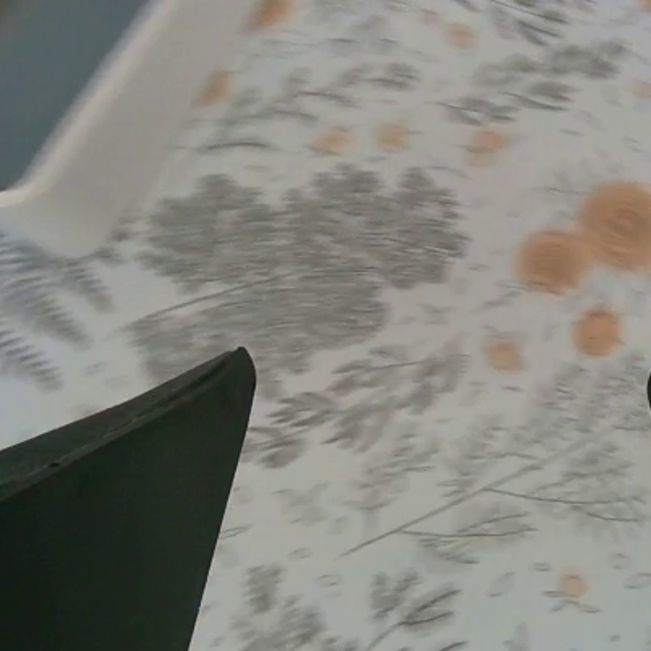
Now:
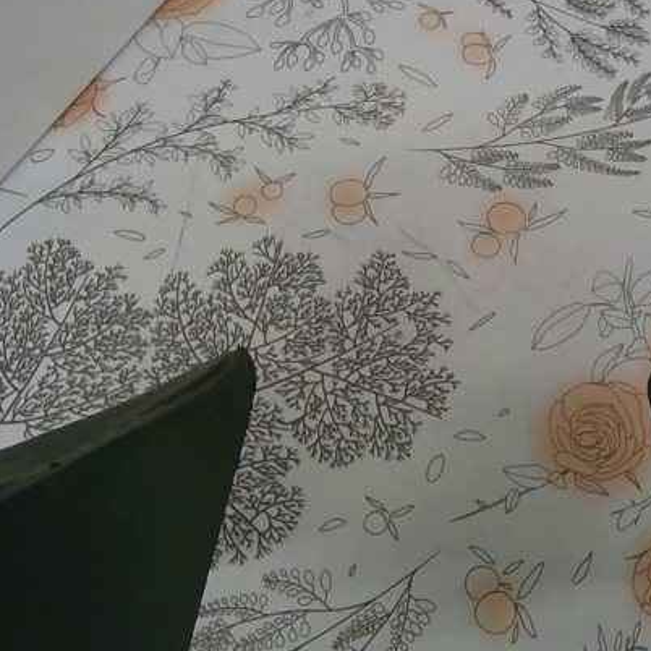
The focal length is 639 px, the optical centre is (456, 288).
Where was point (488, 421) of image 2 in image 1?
[488, 259]
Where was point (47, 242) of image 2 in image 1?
[209, 176]
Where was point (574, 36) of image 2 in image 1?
[520, 23]
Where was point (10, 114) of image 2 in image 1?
[182, 98]
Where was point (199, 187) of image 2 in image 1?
[297, 135]
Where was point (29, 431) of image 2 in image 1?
[224, 284]
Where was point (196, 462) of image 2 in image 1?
on the gripper
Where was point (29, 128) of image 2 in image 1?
[189, 107]
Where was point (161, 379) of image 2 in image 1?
[295, 250]
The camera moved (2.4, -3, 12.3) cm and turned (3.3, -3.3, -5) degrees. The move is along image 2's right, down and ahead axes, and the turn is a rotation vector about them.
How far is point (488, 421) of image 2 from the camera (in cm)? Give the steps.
In image 1: (488, 259)
Lens distortion: small
Corrected for the turn = (488, 259) rotated by (-3.3, 3.3, 5) degrees = (526, 300)
Shift in y = 300 - 421 = -121 px
Pixels from centre = 300 - 288 = 12 px
Depth = (focal length * move down - pixels from centre * move ahead) / shift = (639 * (-3) - 12 * 12.3) / (-121) = (-1917 - 147.6) / (-121) = -2064.6 / (-121) = 17.1 cm
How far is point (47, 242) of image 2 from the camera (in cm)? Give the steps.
In image 1: (209, 176)
Lens distortion: small
Corrected for the turn = (209, 176) rotated by (-3.3, 3.3, 5) degrees = (261, 197)
Shift in x = 261 - 47 = 214 px
Pixels from centre = 261 - 456 = -195 px
Depth = (focal length * move right - pixels from centre * move ahead) / shift = (639 * 2.4 - (-195) * 12.3) / 214 = (1533.6 - (-2398.5)) / 214 = 3932.1 / 214 = 18.4 cm
